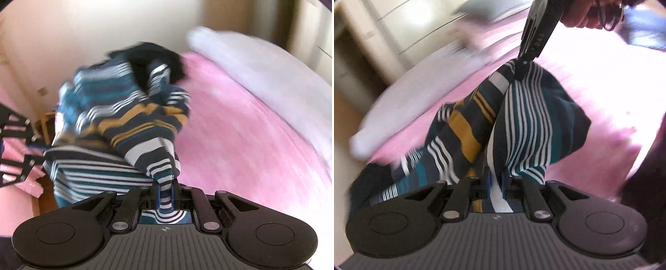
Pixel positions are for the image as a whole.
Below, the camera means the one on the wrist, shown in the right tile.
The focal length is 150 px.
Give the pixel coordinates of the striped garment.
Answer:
(520, 125)

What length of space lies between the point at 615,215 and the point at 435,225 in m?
0.080

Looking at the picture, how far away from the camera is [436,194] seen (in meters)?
0.077

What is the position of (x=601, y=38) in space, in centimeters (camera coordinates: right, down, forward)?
(49.6, -48.7, 51.8)

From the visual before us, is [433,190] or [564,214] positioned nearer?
[564,214]

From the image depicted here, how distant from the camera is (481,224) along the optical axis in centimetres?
5.6

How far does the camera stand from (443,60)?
70.0cm

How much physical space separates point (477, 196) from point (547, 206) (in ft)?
0.176

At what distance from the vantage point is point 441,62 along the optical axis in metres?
0.700

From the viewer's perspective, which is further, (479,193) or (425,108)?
(425,108)

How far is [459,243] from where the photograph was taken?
4.5cm

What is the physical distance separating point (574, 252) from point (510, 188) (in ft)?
0.219

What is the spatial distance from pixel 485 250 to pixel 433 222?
25 millimetres

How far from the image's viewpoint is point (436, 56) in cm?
71.7

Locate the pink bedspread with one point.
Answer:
(593, 93)

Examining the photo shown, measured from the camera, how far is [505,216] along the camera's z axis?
0.203ft

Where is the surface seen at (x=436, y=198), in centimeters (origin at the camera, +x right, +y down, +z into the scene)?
(-3.5, 3.3, 7.5)

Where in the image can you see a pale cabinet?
(406, 27)

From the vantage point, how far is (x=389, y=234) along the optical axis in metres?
0.040

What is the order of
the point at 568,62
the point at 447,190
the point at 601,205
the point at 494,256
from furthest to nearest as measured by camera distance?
the point at 568,62 > the point at 447,190 > the point at 601,205 > the point at 494,256
